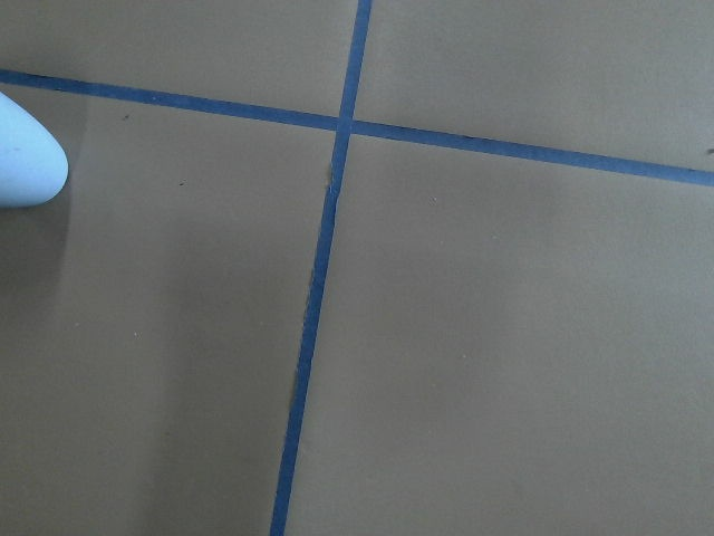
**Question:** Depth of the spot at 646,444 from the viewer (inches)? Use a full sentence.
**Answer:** From the viewpoint of this photo, the spot at 646,444 is 14.1 in away.

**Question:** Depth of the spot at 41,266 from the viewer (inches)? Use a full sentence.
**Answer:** From the viewpoint of this photo, the spot at 41,266 is 14.8 in away.

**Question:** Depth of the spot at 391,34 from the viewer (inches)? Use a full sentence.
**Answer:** From the viewpoint of this photo, the spot at 391,34 is 14.9 in away.

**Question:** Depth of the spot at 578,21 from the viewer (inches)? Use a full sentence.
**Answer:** From the viewpoint of this photo, the spot at 578,21 is 14.8 in away.

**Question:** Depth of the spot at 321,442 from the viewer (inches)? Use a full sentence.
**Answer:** From the viewpoint of this photo, the spot at 321,442 is 14.3 in away.

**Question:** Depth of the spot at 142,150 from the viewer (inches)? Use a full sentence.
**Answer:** From the viewpoint of this photo, the spot at 142,150 is 14.9 in away.

